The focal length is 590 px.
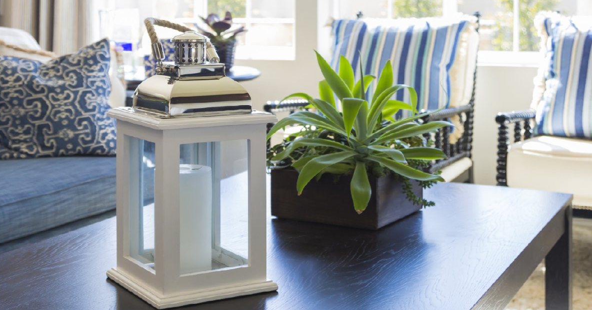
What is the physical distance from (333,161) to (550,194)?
645mm

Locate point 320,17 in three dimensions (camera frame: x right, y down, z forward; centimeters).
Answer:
(14, -81, 349)

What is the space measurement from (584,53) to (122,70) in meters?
1.94

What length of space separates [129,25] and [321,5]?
116 cm

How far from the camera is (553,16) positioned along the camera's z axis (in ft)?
8.62

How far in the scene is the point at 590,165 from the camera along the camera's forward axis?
6.80 ft

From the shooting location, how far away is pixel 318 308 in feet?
2.42

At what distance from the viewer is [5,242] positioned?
155 centimetres

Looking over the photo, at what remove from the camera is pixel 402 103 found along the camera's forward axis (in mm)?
1155

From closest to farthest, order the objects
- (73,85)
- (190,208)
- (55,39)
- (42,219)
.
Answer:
(190,208), (42,219), (73,85), (55,39)

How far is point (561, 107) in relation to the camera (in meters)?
2.50

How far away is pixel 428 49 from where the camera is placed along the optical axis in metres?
2.77

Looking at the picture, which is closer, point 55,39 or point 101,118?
point 101,118

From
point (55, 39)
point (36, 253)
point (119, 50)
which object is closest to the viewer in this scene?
point (36, 253)

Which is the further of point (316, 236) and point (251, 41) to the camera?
point (251, 41)

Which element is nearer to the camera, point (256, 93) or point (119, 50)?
point (119, 50)

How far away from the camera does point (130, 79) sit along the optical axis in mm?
2619

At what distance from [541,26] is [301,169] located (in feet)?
6.68

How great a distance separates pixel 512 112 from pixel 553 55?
13.8 inches

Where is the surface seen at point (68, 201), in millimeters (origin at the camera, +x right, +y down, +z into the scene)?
(-660, 136, 1716)

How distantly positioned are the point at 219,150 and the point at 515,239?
1.86ft

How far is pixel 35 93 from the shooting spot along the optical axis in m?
2.03

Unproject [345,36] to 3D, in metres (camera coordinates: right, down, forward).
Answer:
(0.25, -0.60, 2.97)
